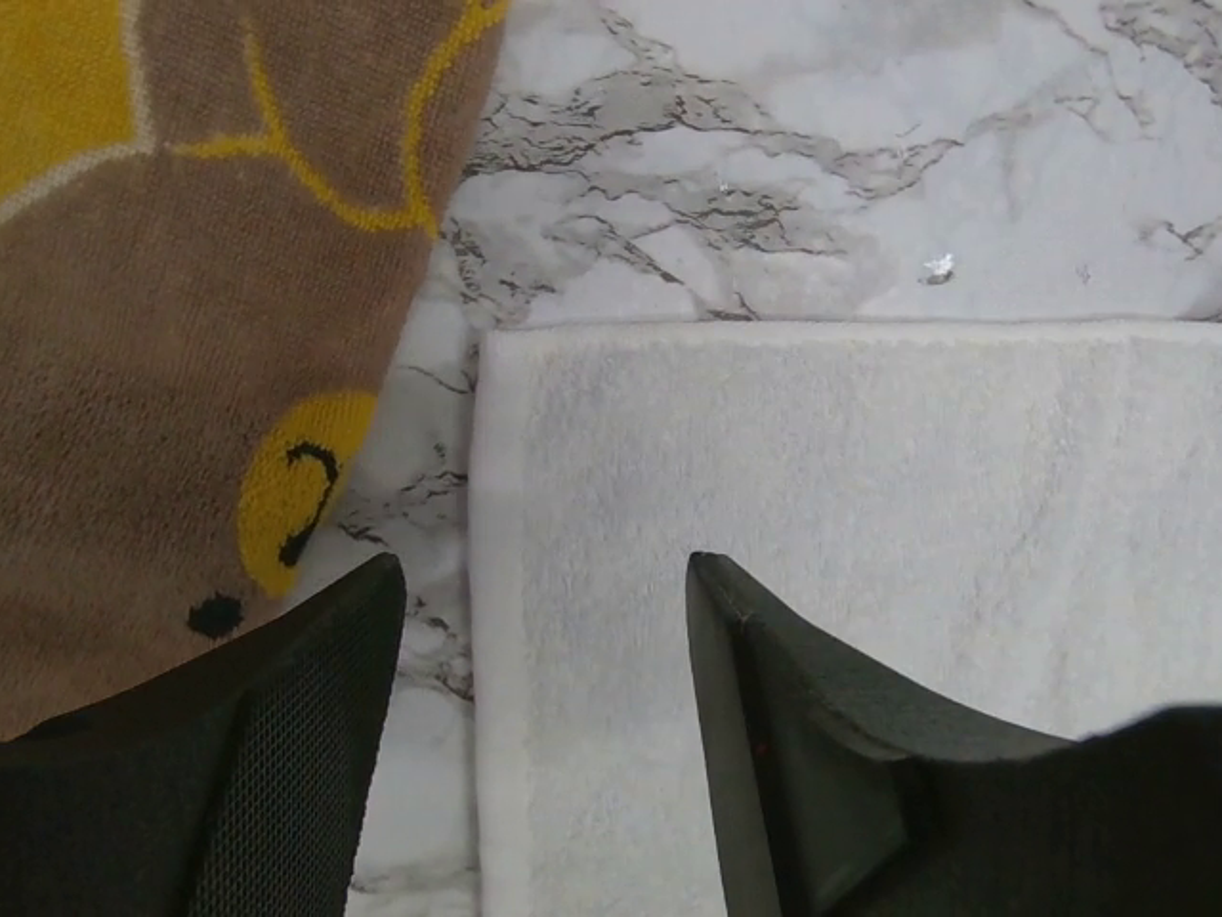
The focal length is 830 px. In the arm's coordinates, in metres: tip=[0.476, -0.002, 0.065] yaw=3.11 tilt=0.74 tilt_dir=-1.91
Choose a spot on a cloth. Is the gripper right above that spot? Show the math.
Cloth: pixel (107, 195)
Spot straight below the gripper: (496, 512)
Offset right in the image: about -0.073 m
Offset up in the image: about 0.067 m
Image right, in the arm's axes = (cos(yaw), sin(yaw)) = (cos(3.11), sin(3.11)) = (-1.000, 0.032)
Image up, in the arm's axes = (-sin(yaw), cos(yaw)) = (-0.032, -1.000)
Move = offset right * image right + offset up * image up = -0.073 * (-1.000, 0.032) + 0.067 * (-0.032, -1.000) = (0.071, -0.069) m
Goal = tip + move = (0.476, -0.002) + (0.071, -0.069) = (0.547, -0.071) m
Length of the move = sqrt(0.071^2 + (-0.069)^2) = 0.099 m
Lined up (within 0.02 m)? 0.099 >= 0.02, so no
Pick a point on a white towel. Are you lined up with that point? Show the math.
White towel: pixel (1062, 507)
Spot straight below the gripper: (496, 512)
Offset right in the image: about 0.166 m
Offset up in the image: about -0.009 m
Image right, in the arm's axes = (cos(yaw), sin(yaw)) = (cos(3.11), sin(3.11)) = (-1.000, 0.032)
Image up, in the arm's axes = (-sin(yaw), cos(yaw)) = (-0.032, -1.000)
Move = offset right * image right + offset up * image up = 0.166 * (-1.000, 0.032) + (-0.009) * (-0.032, -1.000) = (-0.166, 0.014) m
Goal = tip + move = (0.476, -0.002) + (-0.166, 0.014) = (0.310, 0.012) m
Length of the move = sqrt((-0.166)^2 + 0.014^2) = 0.167 m
Lined up (within 0.02 m)? 0.167 >= 0.02, so no
